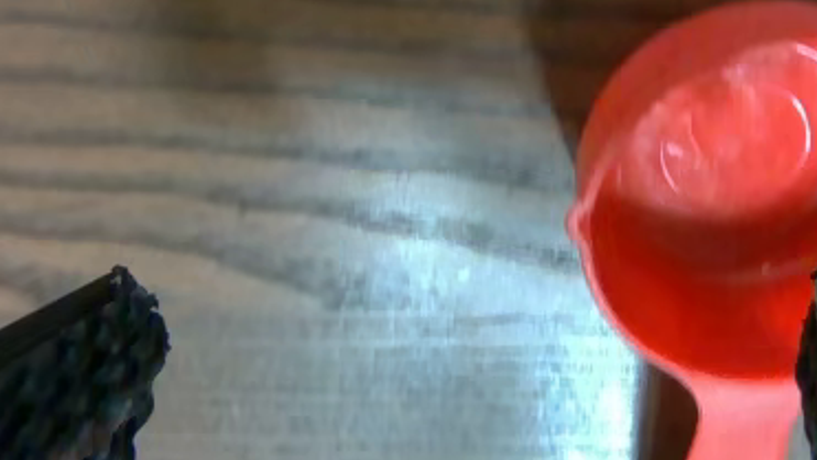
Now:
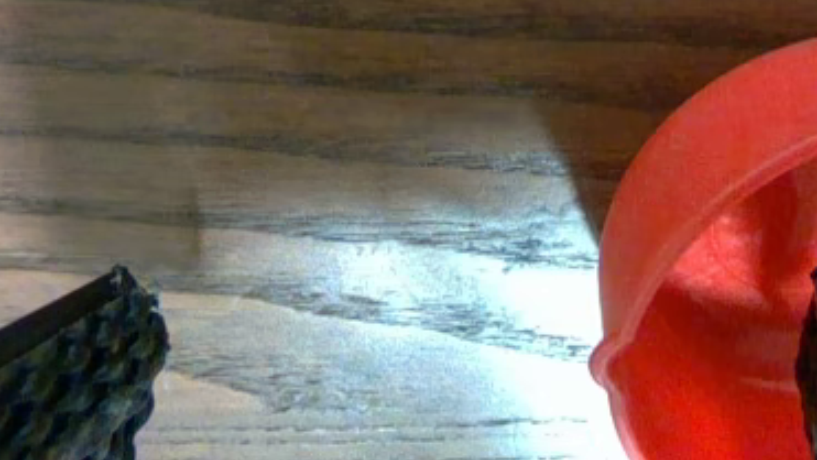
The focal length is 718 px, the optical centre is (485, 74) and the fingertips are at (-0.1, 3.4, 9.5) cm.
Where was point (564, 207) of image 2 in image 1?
[553, 145]
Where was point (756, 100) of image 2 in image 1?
[683, 52]
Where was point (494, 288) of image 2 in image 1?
[500, 209]
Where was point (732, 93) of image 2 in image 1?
[668, 51]
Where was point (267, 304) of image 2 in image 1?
[327, 221]
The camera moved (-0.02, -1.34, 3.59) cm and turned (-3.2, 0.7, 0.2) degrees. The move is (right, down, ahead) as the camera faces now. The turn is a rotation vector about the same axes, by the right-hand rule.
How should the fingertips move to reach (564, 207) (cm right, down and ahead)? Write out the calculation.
Match in image 1: (553, 145)
Lens distortion: small
Without the rotation = (553, 145) rotated by (3.2, -0.7, -0.2) degrees = (544, 104)
Parallax in y = 104 − 207 = -103 px
Pixels from centre = 104 − 74 = 30 px
Depth = (focal length × move down − pixels from centre × move ahead) ÷ parallax = (718 × (-1.34) − 30 × 3.59) ÷ (-103) = (-962.12 − 107.7) ÷ (-103) = -1069.82 ÷ (-103) = 10.4 cm
Right of the camera = (x − centre x) × depth ÷ focal length = (564 − 485) × 10.4 ÷ 718 = 1.1 cm
Down from the camera = (y − centre y) × depth ÷ focal length = (207 − 74) × 10.4 ÷ 718 = 1.9 cm
Offset = (right, down, depth) − fingertips = (1.1, 1.9, 10.4) − (-0.1, 3.4, 9.5) = (1.2, -1.5, 0.9) cm
Would closing now pinch that exact spot? maybe
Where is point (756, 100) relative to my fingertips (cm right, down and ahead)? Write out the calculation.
Match in image 1: (683, 52)
Lens distortion: small
Without the rotation = (683, 52) rotated by (3.2, -0.7, -0.2) degrees = (674, 11)
Parallax in y = 11 − 100 = -89 px
Pixels from centre = 11 − 74 = -63 px
Depth = (focal length × move down − pixels from centre × move ahead) ÷ parallax = (718 × (-1.34) − (-63) × 3.59) ÷ (-89) = (-962.12 − (-226.17)) ÷ (-89) = -735.95 ÷ (-89) = 8.3 cm
Right of the camera = (x − centre x) × depth ÷ focal length = (756 − 485) × 8.3 ÷ 718 = 3.1 cm
Down from the camera = (y − centre y) × depth ÷ focal length = (100 − 74) × 8.3 ÷ 718 = 0.3 cm
Offset = (right, down, depth) − fingertips = (3.1, 0.3, 8.3) − (-0.1, 3.4, 9.5) = (3.2, -3.1, -1.2) cm
Would closing now pinch that exact spot? no
